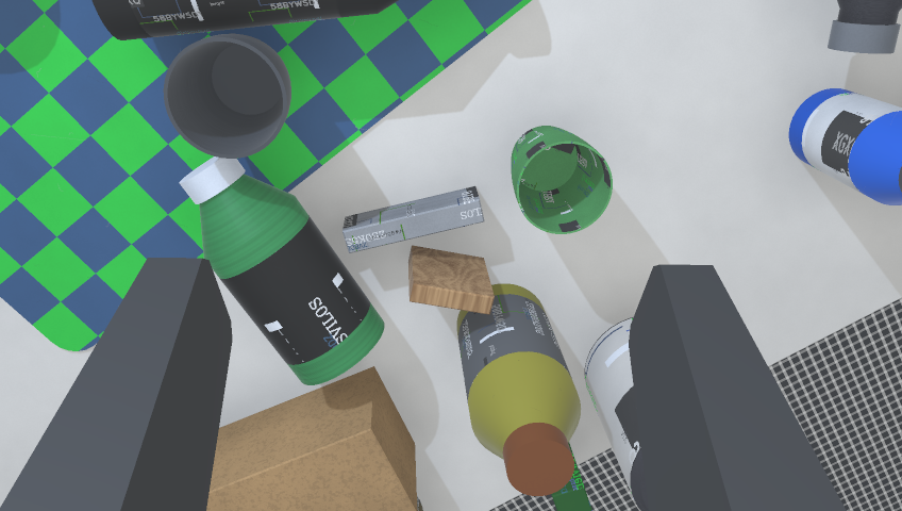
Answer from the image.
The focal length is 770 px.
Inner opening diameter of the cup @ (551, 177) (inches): 1.8
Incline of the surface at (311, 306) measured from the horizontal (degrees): 21
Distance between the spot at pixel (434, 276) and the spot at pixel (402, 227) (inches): 1.2
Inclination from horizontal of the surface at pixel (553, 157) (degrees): 0
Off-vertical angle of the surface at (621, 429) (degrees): 0
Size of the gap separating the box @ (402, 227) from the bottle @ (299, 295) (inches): 0.2
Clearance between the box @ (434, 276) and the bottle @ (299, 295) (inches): 1.0
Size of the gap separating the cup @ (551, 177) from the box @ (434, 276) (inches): 1.7
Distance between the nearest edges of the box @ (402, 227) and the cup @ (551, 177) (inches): 0.8
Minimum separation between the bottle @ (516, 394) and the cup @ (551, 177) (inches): 2.1
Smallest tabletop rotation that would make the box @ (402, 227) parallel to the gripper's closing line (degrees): 14
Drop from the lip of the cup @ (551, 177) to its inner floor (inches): 2.1
